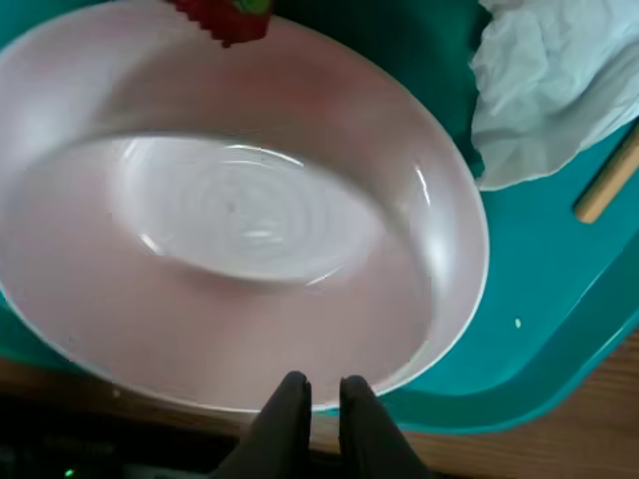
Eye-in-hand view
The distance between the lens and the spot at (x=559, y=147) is 12 centimetres.
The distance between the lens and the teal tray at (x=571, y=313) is 18 centimetres.
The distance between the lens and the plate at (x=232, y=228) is 16 centimetres.
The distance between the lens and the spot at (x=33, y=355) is 22 centimetres.
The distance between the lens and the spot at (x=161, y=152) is 14 centimetres.
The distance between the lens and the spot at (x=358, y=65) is 11 centimetres.
